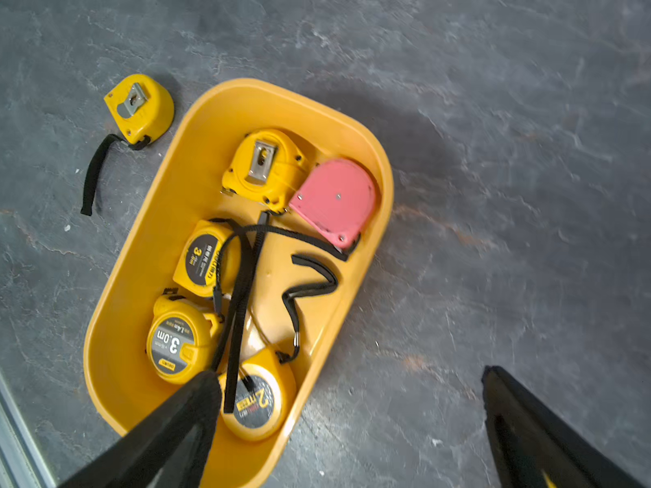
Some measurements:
Current distance from fingertips to the storage box at (149, 253)? Tell me briefly.
7.8 inches in a straight line.
